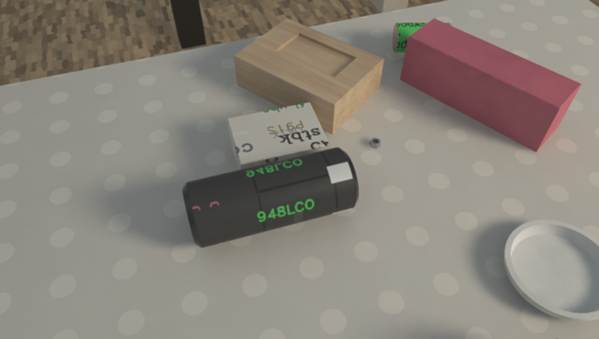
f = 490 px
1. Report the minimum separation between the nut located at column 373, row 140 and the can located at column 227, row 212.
0.053 m.
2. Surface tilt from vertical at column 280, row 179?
77°.
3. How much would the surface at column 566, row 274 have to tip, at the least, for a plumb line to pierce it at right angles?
0°.
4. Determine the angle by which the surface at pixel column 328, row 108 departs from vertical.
0°.
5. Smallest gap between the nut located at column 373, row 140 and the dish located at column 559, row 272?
0.141 m.
